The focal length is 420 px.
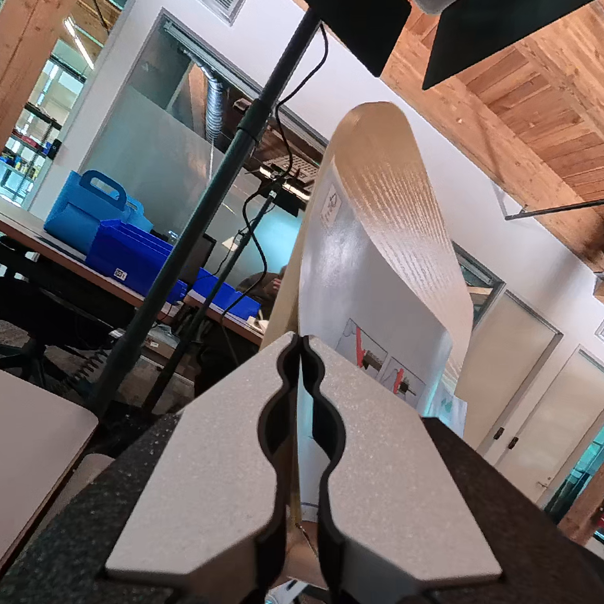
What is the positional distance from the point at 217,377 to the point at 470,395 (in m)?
3.293

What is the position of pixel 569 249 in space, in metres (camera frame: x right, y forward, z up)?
(2.706, 4.425, 0.459)

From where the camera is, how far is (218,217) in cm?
380.6

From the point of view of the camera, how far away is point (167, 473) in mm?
76

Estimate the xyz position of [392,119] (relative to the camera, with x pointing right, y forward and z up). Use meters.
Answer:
(0.041, 0.210, 0.078)

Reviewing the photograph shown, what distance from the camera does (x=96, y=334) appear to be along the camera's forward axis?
70.09 inches

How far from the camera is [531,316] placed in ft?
14.808

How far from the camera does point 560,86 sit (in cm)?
290.2

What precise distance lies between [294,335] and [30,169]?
4.239m

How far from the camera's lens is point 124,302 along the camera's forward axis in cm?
155.2

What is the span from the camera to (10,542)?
0.244 m

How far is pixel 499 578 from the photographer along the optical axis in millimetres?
57

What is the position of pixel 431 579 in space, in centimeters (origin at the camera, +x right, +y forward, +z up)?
(2.0, 5.6, -4.2)

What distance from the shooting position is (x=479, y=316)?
435.1 cm

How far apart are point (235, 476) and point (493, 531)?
46 millimetres
